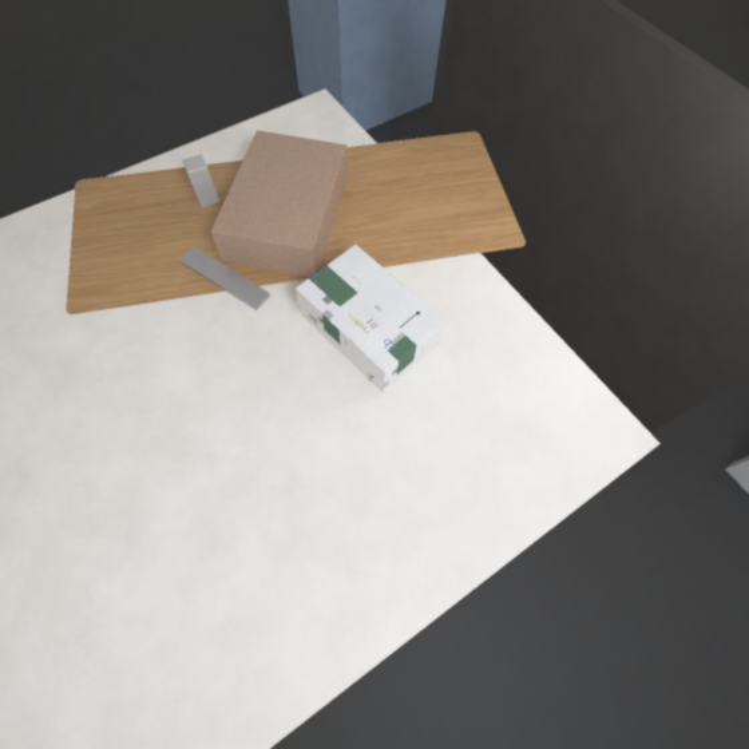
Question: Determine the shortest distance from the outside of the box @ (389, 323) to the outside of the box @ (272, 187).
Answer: 3.2 cm

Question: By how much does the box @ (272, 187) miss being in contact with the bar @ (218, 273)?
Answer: 0.7 cm

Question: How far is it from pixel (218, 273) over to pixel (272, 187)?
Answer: 14.6 cm

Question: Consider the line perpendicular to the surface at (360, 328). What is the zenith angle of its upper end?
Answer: 0°

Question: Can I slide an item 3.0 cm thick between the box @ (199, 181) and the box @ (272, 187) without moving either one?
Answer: yes

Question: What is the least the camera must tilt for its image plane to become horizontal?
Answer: 26°

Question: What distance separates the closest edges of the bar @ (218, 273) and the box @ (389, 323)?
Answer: 5.4 cm

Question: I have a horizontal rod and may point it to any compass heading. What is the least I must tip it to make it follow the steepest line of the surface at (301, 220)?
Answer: 0°

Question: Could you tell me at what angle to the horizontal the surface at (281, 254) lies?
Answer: 90°

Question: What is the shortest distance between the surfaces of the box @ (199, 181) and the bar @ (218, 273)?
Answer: 8.4 cm

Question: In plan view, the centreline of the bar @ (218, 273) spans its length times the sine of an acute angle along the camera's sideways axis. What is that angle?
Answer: 59°

